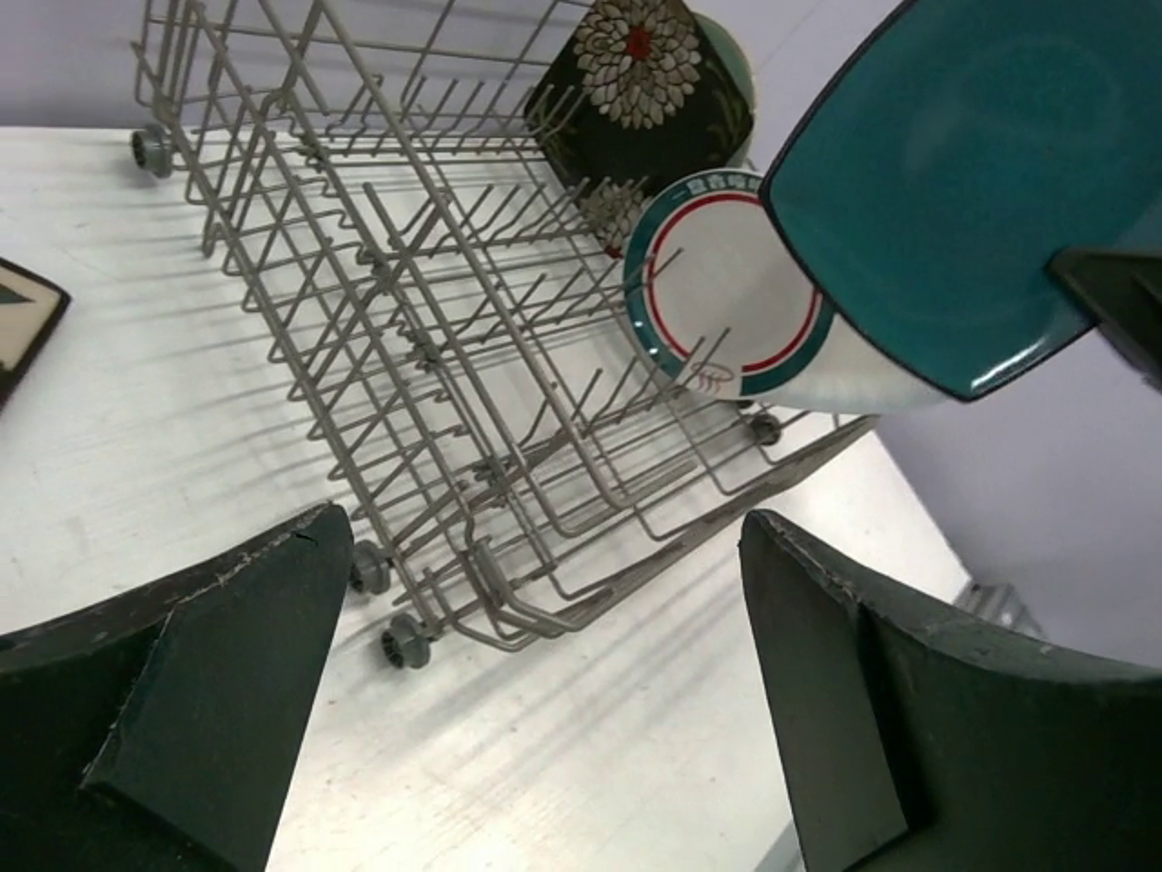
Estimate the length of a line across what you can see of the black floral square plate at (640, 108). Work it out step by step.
True size ≈ 19.3 cm
Opposite edges: (555, 173), (711, 41)
Size in the image = √((711 - 555)² + (173 - 41)²) = 204 px
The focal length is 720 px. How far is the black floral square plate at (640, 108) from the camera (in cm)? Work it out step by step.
Depth = focal length × true size / size in the image = 720 × 19.3 / 204 = 68.1 cm
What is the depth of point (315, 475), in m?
0.480
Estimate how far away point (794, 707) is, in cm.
11.1
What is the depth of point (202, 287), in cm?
49.4
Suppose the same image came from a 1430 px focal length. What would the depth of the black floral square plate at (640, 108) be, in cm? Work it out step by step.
Depth = focal length × true size / size in the image = 1430 × 19.3 / 204 = 135.3 cm
